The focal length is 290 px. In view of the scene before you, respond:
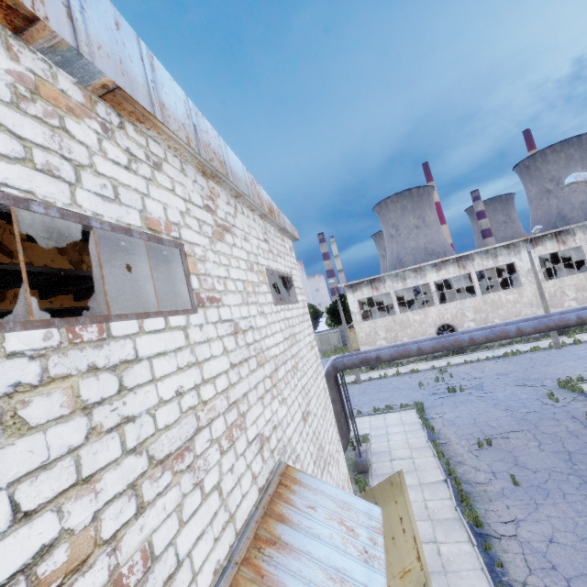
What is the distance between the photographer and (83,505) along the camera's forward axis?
214cm

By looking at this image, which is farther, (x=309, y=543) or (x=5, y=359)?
(x=309, y=543)

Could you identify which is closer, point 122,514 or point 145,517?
point 122,514

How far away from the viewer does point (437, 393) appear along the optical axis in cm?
2130

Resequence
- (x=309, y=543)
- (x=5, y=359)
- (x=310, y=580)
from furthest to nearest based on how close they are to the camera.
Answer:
(x=309, y=543)
(x=310, y=580)
(x=5, y=359)

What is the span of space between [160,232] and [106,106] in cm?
152

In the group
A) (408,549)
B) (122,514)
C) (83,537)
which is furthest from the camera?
(408,549)

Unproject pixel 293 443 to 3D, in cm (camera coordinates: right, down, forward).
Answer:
(-1, 331, 648)

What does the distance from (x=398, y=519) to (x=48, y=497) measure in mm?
6600

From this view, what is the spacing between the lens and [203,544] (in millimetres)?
3180

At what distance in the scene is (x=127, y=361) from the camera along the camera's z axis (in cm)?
283

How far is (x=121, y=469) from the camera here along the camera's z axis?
8.20ft

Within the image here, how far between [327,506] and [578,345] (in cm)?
3042

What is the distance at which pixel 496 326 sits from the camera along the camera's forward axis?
13.6 meters

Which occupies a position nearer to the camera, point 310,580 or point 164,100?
point 310,580

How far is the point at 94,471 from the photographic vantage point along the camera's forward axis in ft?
7.50

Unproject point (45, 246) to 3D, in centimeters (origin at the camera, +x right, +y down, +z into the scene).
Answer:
(-593, -113, 702)

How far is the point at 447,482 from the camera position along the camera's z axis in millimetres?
11898

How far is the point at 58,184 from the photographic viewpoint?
2596 mm

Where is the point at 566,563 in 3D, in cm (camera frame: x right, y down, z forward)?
(721, 714, 776)

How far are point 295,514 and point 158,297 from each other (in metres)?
11.0

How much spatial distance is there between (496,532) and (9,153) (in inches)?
543

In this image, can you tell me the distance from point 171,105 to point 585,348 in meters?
32.3
